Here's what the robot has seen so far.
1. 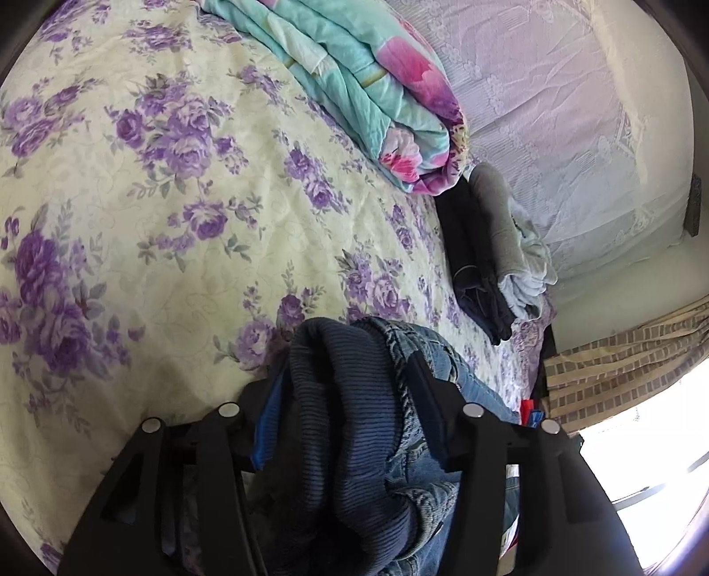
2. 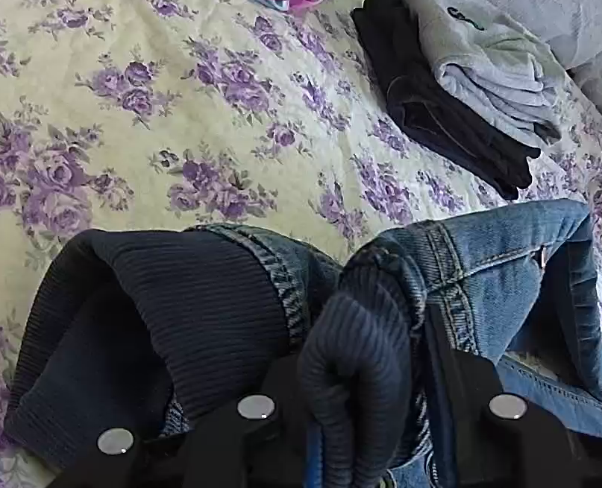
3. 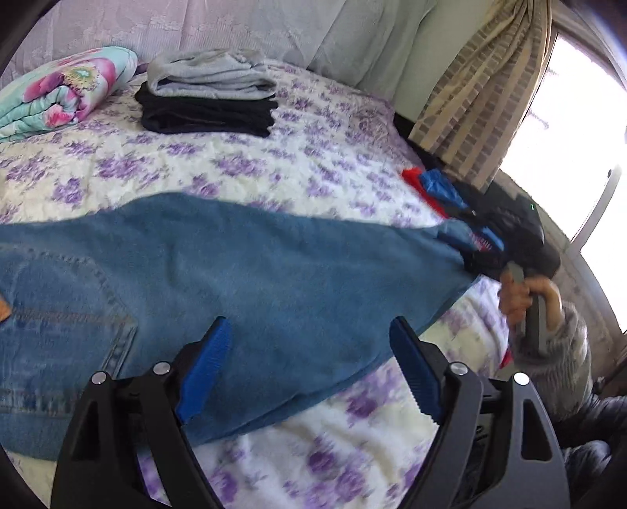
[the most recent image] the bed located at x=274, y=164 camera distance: 0.331 m
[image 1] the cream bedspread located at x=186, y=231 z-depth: 0.087 m
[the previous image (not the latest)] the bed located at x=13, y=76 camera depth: 0.179 m
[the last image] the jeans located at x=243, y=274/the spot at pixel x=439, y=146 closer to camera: the jeans located at x=243, y=274
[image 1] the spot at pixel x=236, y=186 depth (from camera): 0.111 m
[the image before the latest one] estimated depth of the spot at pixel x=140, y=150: 0.213 m
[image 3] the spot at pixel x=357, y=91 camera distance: 0.786 m
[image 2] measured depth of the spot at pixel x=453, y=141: 0.475 m
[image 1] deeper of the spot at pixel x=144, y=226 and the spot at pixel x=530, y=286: the spot at pixel x=530, y=286
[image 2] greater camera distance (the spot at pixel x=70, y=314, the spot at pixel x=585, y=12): the spot at pixel x=585, y=12
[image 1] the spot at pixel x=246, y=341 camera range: 0.098 m
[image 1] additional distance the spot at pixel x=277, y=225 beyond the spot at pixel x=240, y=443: 0.062 m
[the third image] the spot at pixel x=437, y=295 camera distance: 0.232 m
